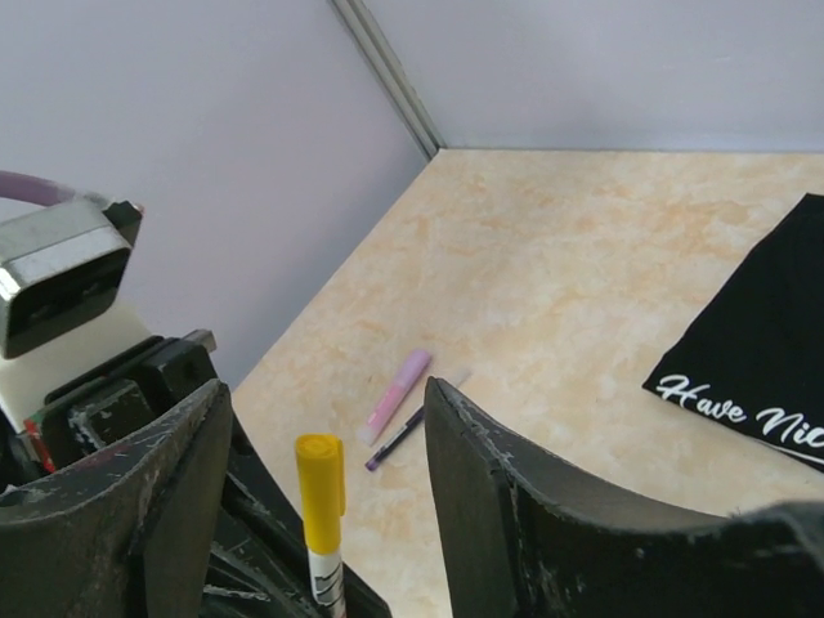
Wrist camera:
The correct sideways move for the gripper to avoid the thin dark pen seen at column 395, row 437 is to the left.
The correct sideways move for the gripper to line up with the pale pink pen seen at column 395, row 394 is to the right.
